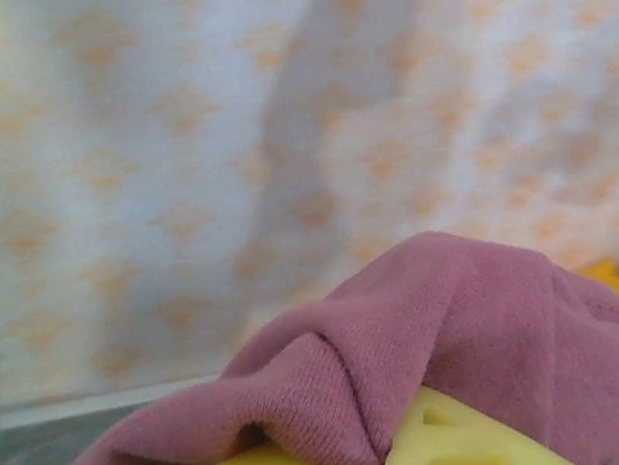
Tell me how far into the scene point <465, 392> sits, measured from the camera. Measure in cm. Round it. 9 centimeters
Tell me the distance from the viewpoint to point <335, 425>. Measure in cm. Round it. 7 centimeters
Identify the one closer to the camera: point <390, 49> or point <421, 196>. Point <390, 49>
